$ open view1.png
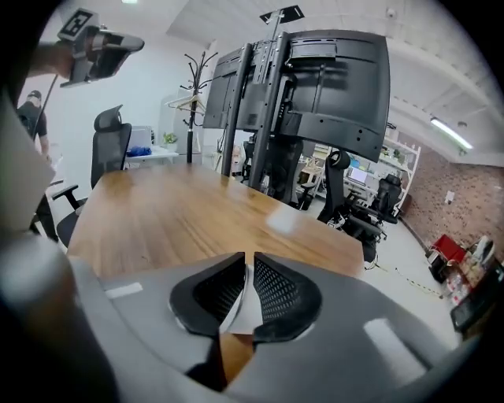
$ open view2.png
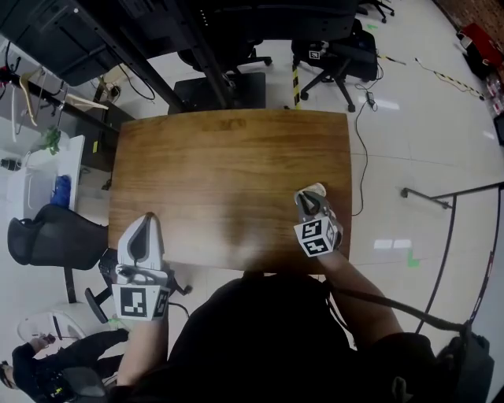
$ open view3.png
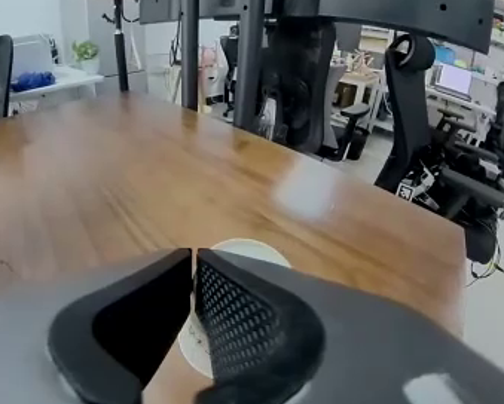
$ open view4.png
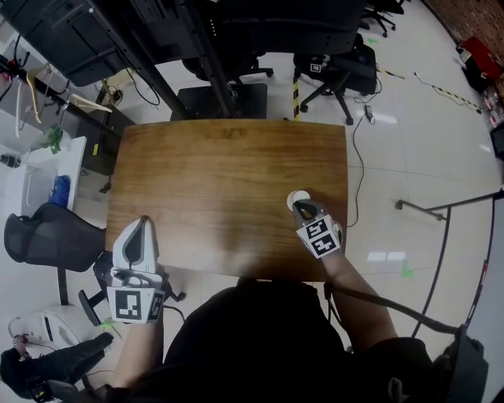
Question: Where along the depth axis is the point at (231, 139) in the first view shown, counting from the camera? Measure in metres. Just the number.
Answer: 0.532

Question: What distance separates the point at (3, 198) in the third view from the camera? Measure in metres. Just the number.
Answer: 0.192

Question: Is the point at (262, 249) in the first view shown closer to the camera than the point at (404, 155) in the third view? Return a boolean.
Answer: True

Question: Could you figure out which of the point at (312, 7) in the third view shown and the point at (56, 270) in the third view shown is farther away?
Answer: point at (312, 7) in the third view shown

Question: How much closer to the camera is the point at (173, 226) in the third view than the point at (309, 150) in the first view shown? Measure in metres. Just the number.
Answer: 1.878

